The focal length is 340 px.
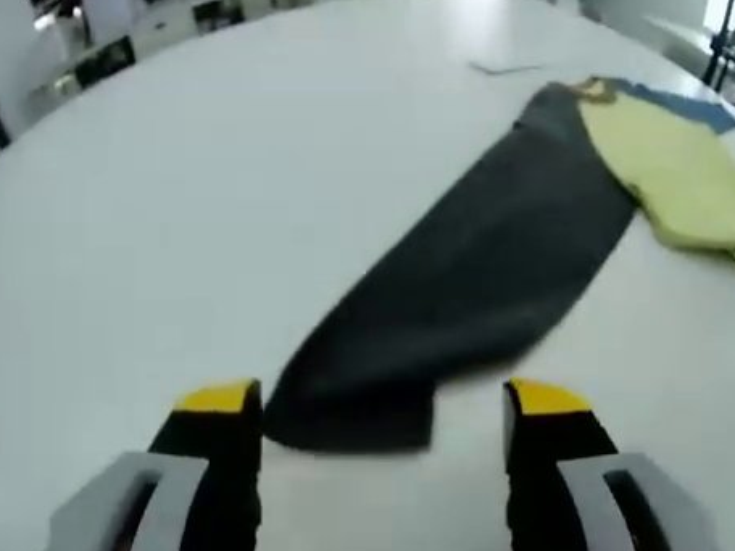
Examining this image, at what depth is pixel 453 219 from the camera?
0.23m

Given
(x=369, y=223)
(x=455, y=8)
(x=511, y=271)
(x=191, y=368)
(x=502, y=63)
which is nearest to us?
(x=191, y=368)

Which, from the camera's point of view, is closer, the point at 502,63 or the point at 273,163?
the point at 273,163

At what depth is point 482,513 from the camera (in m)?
0.13

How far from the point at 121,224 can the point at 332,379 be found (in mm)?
247

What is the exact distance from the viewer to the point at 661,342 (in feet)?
0.52

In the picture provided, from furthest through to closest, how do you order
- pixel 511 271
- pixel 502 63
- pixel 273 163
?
1. pixel 502 63
2. pixel 273 163
3. pixel 511 271

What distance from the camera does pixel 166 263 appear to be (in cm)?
22.5

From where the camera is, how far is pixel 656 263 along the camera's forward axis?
0.19 m

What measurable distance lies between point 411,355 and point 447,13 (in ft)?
2.51

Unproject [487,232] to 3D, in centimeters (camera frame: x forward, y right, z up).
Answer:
(21.9, 8.1, 2.8)

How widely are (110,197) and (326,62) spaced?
0.35 metres

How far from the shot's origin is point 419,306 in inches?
7.56

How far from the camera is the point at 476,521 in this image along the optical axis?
124mm

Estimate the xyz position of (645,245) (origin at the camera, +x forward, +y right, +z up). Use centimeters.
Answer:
(20.0, 21.6, 1.7)

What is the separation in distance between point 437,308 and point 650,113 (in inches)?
17.59

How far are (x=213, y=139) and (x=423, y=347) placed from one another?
304 mm

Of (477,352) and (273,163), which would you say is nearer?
(477,352)

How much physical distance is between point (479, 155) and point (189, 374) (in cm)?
27.4

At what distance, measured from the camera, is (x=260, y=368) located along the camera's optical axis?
0.18 m

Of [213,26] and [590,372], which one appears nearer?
[590,372]

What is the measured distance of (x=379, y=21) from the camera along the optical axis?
1.811 ft

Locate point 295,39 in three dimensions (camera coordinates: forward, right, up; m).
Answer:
(0.519, -0.140, 0.437)
